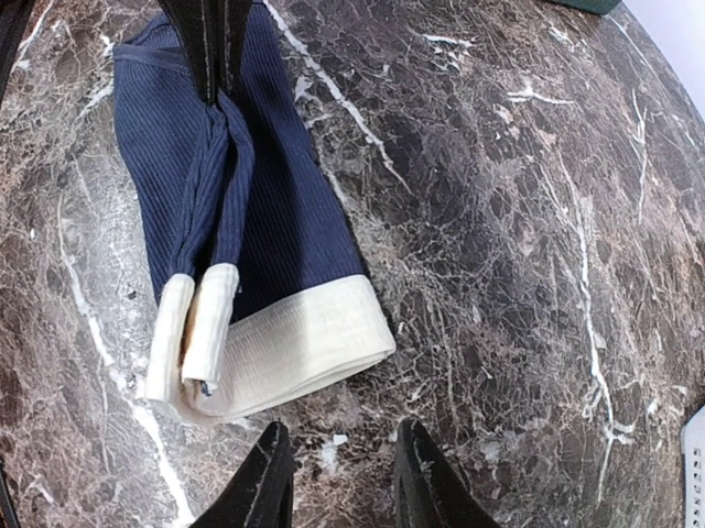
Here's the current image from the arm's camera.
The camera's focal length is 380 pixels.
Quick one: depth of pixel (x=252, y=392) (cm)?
13.6cm
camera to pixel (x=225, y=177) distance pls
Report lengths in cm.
12.5cm
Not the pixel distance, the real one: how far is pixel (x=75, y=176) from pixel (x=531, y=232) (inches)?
10.0in
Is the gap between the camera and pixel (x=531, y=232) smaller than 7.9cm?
Nope
